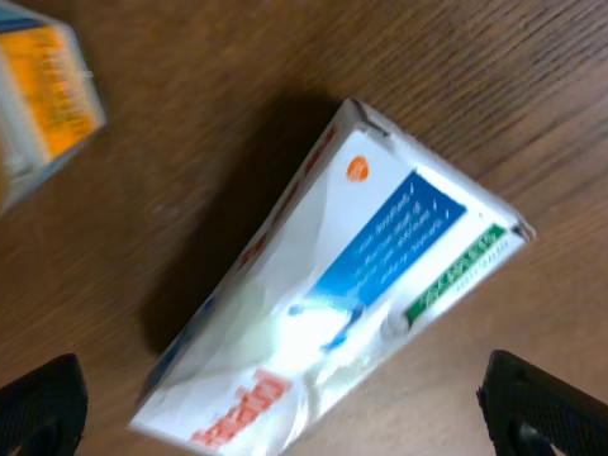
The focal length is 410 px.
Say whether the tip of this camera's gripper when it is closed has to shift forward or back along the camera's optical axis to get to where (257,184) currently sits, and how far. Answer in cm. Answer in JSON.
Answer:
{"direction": "forward", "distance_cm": 2.2}

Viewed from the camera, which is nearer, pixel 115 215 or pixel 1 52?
pixel 1 52

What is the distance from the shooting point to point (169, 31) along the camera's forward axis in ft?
0.318

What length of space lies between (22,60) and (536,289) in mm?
150

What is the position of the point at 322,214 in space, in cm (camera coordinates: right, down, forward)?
(0.4, -0.3, 8.9)

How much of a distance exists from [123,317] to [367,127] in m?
0.113

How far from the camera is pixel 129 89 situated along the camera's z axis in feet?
0.341

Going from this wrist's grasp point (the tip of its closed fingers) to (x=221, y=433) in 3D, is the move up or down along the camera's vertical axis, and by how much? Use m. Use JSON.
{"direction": "down", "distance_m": 0.033}

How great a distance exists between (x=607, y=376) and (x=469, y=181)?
114mm

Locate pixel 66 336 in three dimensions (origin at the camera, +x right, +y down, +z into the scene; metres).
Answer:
(-0.090, 0.041, 0.151)

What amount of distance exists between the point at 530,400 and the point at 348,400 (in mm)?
97

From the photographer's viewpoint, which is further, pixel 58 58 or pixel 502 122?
pixel 502 122

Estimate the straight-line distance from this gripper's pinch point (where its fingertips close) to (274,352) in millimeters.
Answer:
14

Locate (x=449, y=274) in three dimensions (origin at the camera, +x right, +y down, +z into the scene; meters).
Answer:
(0.033, 0.011, 0.095)

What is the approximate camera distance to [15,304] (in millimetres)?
143

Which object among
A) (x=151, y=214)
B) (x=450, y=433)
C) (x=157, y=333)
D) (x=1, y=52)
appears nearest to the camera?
(x=1, y=52)

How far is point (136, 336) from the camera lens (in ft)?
0.491

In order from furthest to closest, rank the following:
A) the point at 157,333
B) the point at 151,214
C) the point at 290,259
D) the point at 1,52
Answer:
the point at 157,333 > the point at 151,214 > the point at 290,259 > the point at 1,52

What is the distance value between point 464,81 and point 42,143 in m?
0.096

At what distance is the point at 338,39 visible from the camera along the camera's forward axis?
0.319 ft

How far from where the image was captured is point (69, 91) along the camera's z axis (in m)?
0.089

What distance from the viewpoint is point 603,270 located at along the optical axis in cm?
13.0

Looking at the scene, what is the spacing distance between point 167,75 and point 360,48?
0.048 metres

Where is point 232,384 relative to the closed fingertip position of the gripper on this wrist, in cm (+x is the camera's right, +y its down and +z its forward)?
(-1.6, 1.1, 2.2)

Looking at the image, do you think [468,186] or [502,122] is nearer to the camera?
[468,186]

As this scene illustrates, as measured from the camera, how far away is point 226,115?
0.351ft

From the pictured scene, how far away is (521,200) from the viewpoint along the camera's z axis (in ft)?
0.389
